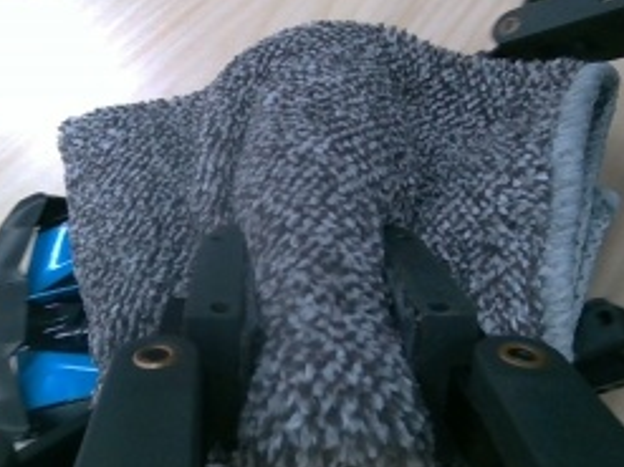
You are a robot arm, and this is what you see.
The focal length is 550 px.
farther from viewpoint the speckled grey terry cloth seen at 352,172 vs the spot at 112,145: the spot at 112,145
the spot at 59,437 distance from lens: 6.5 centimetres
measured depth of the spot at 357,61: 10.8 centimetres
additional distance the spot at 3,309 beyond the spot at 294,74: 2.5 centimetres
the spot at 579,49 depth value: 14.6 centimetres
the spot at 92,87 camera range: 21.9 centimetres
